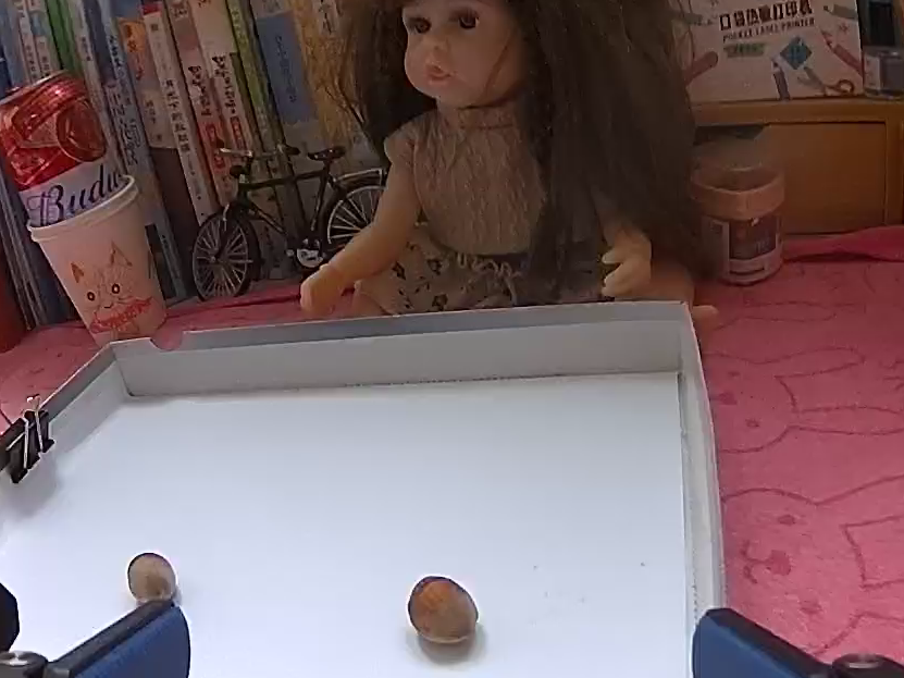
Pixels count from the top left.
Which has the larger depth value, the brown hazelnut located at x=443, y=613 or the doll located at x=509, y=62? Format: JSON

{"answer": "doll"}

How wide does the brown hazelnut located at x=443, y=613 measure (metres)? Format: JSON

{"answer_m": 0.021}

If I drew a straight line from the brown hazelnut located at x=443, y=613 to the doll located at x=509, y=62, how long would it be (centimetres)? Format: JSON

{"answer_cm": 26.1}

